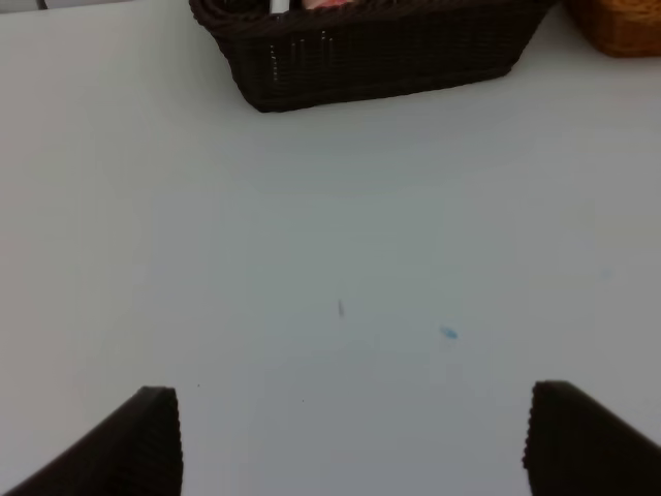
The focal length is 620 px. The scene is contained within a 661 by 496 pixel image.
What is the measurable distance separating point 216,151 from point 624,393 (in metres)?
0.347

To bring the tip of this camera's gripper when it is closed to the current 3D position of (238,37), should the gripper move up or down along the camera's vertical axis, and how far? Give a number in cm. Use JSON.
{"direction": "up", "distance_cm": 18.1}

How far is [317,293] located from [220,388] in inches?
3.60

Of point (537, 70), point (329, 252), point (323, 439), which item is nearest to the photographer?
point (323, 439)

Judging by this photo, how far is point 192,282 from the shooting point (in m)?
0.435

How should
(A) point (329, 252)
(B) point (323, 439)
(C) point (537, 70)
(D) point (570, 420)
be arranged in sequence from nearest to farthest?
(D) point (570, 420), (B) point (323, 439), (A) point (329, 252), (C) point (537, 70)

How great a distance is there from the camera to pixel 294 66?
0.489 m

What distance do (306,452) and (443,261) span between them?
0.550ft

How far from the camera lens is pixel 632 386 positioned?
39.5 centimetres

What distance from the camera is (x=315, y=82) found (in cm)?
51.1

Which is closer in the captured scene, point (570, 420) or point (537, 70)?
point (570, 420)

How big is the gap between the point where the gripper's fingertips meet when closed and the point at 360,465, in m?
0.255

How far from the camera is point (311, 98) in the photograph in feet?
1.741

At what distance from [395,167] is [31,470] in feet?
1.076

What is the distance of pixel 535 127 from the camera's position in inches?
21.25

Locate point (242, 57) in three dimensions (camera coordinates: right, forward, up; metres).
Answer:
(-0.070, 0.469, 0.145)

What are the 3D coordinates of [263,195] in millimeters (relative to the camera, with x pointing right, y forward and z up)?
(-56, 486, 44)

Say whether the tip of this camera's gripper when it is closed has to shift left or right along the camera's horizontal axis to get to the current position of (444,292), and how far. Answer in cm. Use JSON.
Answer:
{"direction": "right", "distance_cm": 7.2}

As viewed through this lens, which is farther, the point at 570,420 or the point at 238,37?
the point at 238,37

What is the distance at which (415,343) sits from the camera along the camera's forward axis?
409mm

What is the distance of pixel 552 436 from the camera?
0.111 metres

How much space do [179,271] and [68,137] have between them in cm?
17.3

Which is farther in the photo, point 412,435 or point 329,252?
point 329,252

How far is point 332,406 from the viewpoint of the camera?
0.382 metres

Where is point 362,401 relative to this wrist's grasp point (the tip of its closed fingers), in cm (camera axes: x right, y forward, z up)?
(1.2, 26.1, -6.1)

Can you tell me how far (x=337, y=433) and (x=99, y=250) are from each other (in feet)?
0.706

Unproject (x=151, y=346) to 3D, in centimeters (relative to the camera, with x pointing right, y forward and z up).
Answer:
(-11.8, 40.3, -6.1)
